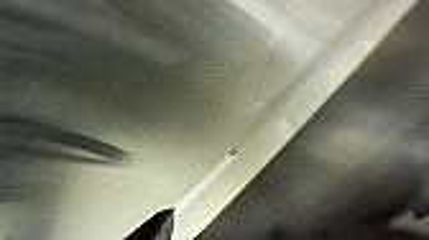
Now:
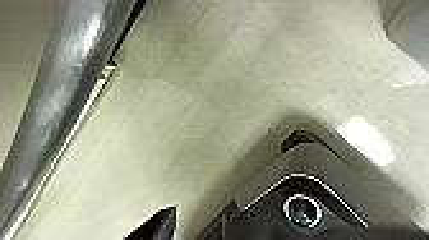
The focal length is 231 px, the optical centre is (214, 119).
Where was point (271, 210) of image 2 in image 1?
out of view
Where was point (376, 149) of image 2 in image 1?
out of view
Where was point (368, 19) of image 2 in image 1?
out of view
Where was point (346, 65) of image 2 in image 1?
out of view
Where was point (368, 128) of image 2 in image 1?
out of view
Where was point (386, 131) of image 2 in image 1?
out of view
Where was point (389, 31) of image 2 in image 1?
out of view
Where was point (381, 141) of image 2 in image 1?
out of view
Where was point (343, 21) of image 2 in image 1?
out of view
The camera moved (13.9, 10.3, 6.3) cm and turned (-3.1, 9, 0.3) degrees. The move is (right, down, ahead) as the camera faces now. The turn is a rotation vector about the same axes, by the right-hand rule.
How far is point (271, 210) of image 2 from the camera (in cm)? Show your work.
Match in image 1: out of view, so can't triangulate
Estimated depth ≈ 39.9 cm
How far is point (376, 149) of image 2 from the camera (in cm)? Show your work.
Match in image 1: out of view, so can't triangulate
Estimated depth ≈ 54.1 cm
